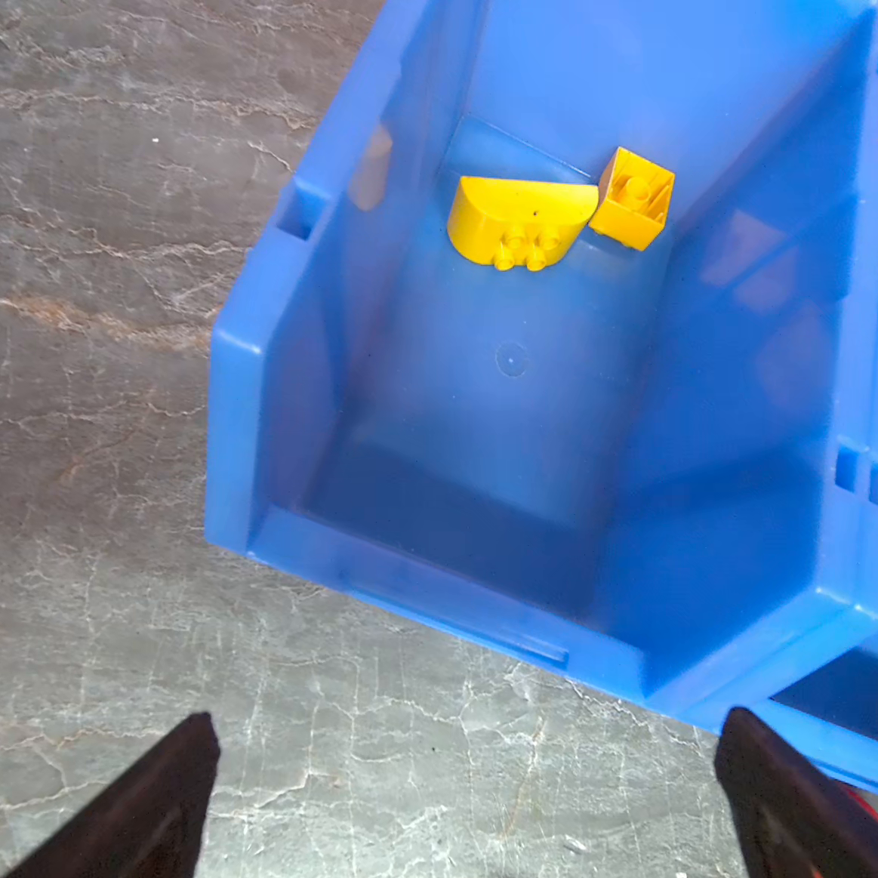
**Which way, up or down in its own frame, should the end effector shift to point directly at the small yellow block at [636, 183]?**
up

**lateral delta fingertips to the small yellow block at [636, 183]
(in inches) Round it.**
right: 3 inches

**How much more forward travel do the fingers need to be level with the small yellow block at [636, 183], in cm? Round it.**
21 centimetres

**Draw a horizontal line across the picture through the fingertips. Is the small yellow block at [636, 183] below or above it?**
above

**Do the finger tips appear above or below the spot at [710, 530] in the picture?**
below

